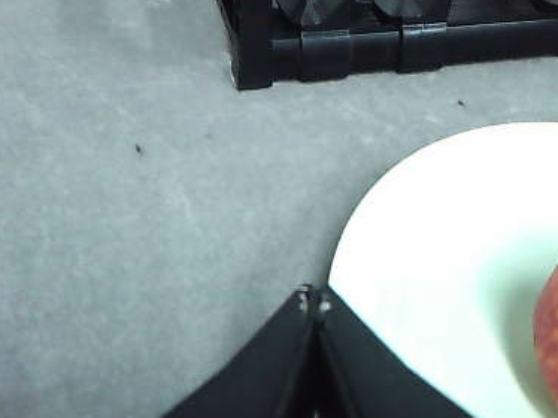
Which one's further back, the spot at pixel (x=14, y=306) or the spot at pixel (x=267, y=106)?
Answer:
The spot at pixel (x=267, y=106).
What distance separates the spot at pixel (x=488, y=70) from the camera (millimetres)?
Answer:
Around 328 mm.
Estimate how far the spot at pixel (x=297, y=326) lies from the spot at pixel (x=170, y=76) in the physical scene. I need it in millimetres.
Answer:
Around 214 mm.
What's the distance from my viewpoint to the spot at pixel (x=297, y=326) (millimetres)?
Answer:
Around 111 mm.
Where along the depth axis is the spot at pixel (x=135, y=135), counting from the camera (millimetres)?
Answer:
Around 276 mm.
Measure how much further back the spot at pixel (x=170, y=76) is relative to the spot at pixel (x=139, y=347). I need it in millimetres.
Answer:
Around 91 mm.
